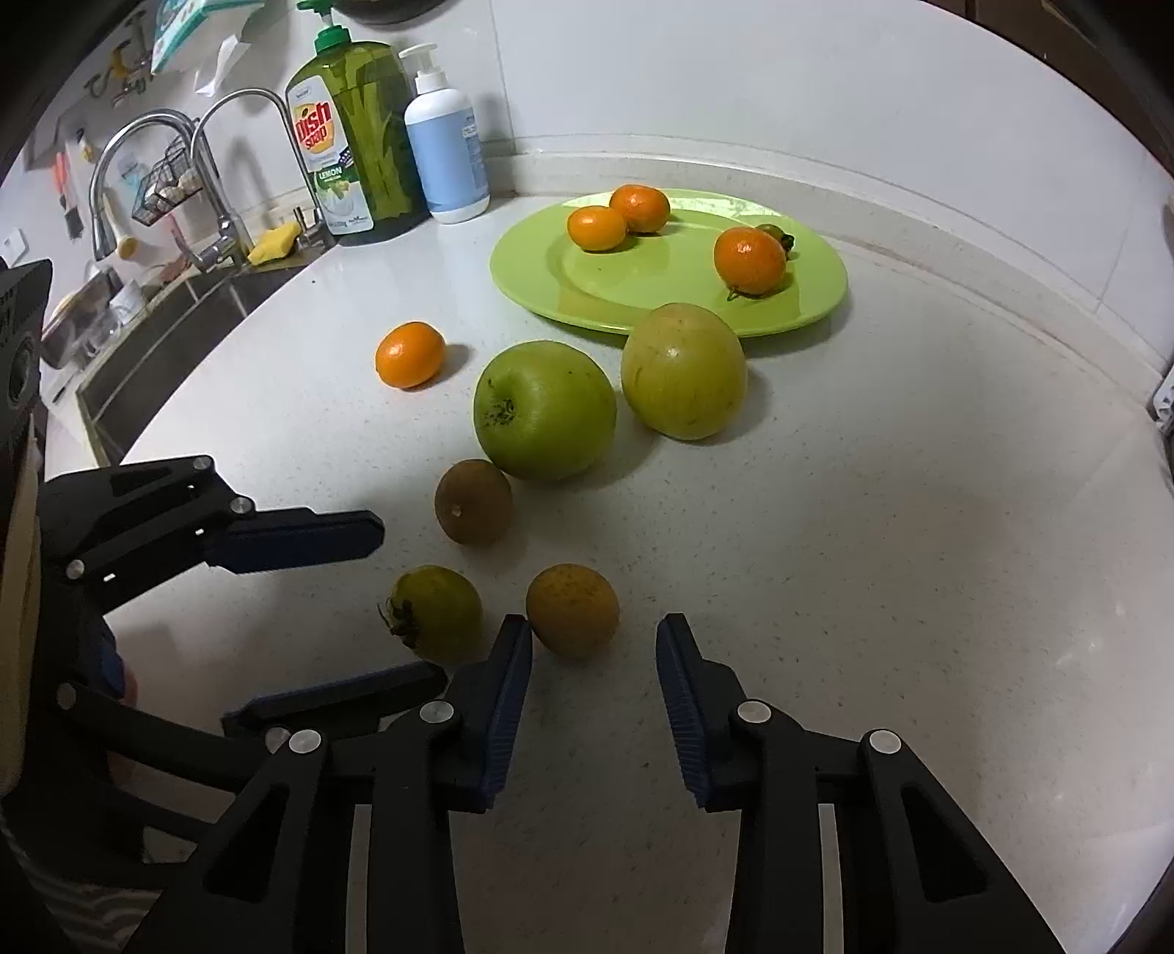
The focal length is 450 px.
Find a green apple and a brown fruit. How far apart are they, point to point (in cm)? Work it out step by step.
Green apple: pixel (544, 410), depth ≈ 13.7 cm
Brown fruit: pixel (473, 503), depth ≈ 14.2 cm
Difference across the image ≈ 3.7 cm
Depth difference = 14.2 - 13.7 = 0.5 cm
Total distance = √(difference across the image² + depth difference²) = √(3.7² + 0.5²) = 3.7 cm
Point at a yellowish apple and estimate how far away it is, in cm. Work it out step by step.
Location: (682, 371)
Edge pixels: (625, 342), (742, 401)
Size in pixels = √((742 - 625)² + (401 - 342)²) = 131 px
Physical size ≈ 4.7 cm
Depth = focal length · physical size / size in pixels = 450 · 4.7 / 131 = 16.1 cm
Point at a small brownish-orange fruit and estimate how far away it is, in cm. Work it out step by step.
Location: (573, 609)
Edge pixels: (537, 575), (607, 645)
Size in pixels = √((607 - 537)² + (645 - 575)²) = 99 px
Physical size ≈ 2.8 cm
Depth = focal length · physical size / size in pixels = 450 · 2.8 / 99 = 12.7 cm
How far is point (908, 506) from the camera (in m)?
0.152
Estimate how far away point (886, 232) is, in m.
0.263
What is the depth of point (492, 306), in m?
0.250
